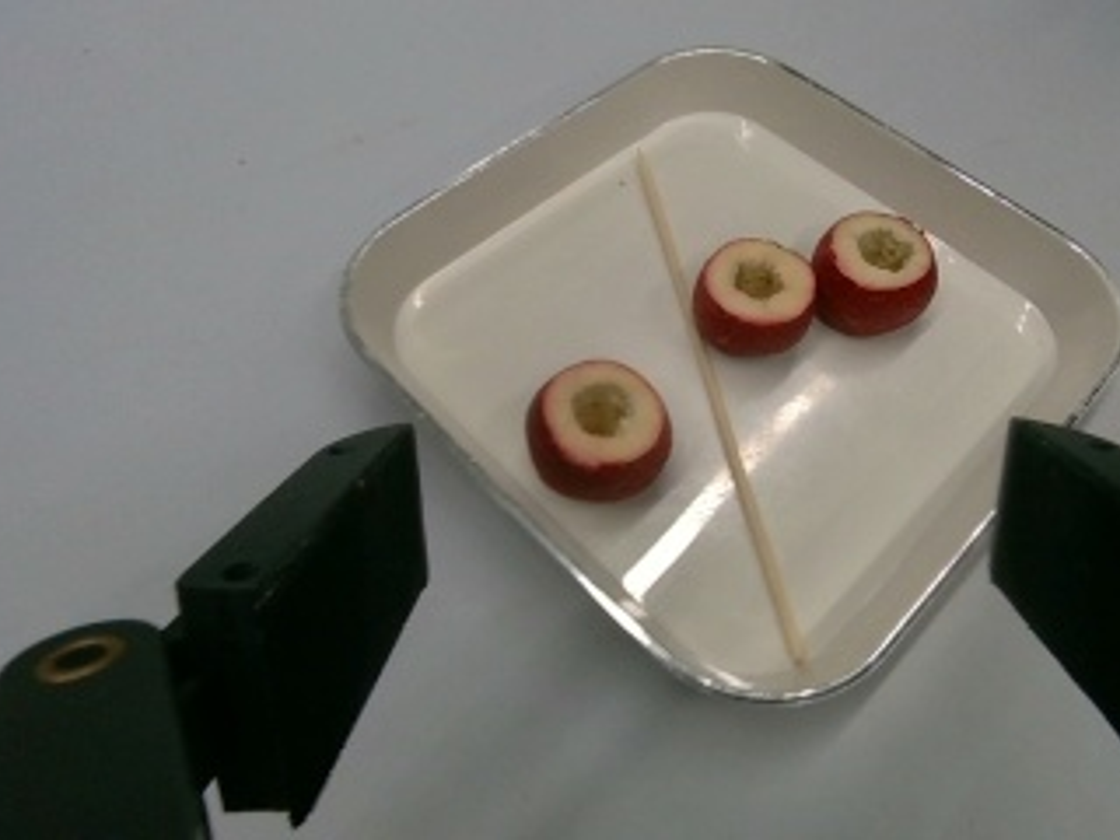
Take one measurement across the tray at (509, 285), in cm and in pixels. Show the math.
True span: about 15.0 cm
Opposite edges: (511, 147), (971, 541)
Span in pixels = sqrt((971 - 511)^2 + (541 - 147)^2) = 606 px
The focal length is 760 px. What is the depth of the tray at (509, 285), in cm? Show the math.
Distance = focal length * true span / span in pixels = 760 * 15.0 / 606 = 18.8 cm
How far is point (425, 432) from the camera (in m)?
0.181
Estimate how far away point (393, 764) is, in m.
0.144
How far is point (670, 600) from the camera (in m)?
0.160
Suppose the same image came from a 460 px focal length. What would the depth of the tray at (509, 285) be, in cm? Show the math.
Distance = focal length * true span / span in pixels = 460 * 15.0 / 606 = 11.4 cm
